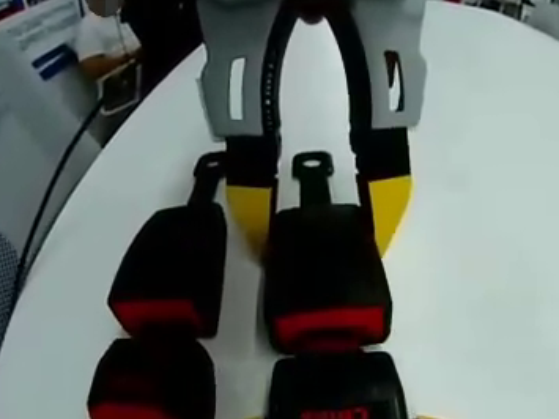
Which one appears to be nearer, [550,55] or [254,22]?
[254,22]

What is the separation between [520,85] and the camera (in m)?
0.367

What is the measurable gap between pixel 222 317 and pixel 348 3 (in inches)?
6.12

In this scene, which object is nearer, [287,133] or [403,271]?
[403,271]

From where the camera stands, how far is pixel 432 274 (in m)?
0.163

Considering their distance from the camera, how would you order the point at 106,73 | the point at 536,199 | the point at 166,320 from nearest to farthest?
1. the point at 166,320
2. the point at 536,199
3. the point at 106,73

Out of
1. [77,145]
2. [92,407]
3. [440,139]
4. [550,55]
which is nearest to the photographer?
[92,407]

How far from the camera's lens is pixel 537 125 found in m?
0.281

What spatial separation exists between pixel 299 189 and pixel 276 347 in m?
0.110

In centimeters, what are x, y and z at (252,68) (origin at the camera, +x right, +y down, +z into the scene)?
(-1.2, -5.8, 12.9)

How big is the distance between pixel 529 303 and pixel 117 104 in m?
2.052

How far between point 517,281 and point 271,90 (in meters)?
0.163

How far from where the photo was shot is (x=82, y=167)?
309 mm

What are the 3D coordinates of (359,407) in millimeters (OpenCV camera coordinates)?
(25, 64, 93)

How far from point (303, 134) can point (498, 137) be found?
18.3 cm

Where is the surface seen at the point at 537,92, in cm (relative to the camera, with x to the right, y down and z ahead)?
(35.7, -18.9, 35.6)

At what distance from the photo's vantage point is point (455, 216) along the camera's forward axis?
19.2cm

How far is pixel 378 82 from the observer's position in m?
0.134

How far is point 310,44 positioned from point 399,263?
458mm

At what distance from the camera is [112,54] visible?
1.597 metres

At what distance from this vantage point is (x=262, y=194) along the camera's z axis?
15.6 centimetres

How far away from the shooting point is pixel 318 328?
0.125 metres
